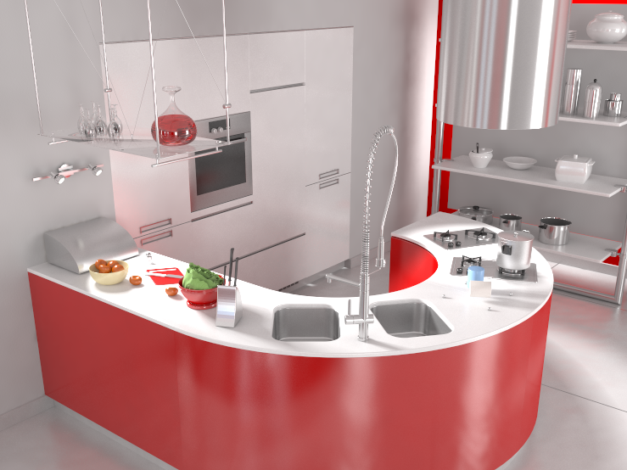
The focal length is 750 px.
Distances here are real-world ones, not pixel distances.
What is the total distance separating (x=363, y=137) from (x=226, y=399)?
3.52 meters

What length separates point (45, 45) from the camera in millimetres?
3962

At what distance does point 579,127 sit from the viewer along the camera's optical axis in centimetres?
607

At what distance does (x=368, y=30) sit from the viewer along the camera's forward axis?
6159 mm

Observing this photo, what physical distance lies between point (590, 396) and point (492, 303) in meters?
1.35

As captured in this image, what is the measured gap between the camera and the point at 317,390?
3.21 metres

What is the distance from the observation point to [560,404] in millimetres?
4441

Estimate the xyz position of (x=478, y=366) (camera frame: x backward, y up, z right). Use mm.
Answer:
(-3368, -590, 745)

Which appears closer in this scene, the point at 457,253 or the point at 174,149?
the point at 174,149

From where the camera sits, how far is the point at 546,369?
15.9 ft

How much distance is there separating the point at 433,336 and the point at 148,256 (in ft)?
5.60

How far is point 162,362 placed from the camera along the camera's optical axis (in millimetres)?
3528

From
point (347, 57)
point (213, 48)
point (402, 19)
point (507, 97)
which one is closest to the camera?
point (507, 97)

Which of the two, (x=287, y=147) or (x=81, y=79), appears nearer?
(x=81, y=79)

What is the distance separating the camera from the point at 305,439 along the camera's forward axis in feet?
10.8

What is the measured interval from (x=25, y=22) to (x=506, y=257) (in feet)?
9.05

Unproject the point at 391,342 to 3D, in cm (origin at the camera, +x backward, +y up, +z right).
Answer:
(-325, -47, 34)

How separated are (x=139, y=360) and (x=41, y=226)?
41.2 inches

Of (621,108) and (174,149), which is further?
(621,108)

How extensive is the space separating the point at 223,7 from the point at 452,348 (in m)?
1.82

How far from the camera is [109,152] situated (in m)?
4.40

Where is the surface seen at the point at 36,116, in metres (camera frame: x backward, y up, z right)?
(-4.00, 0.62, -1.46)

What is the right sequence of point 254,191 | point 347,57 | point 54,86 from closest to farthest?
point 54,86 → point 254,191 → point 347,57
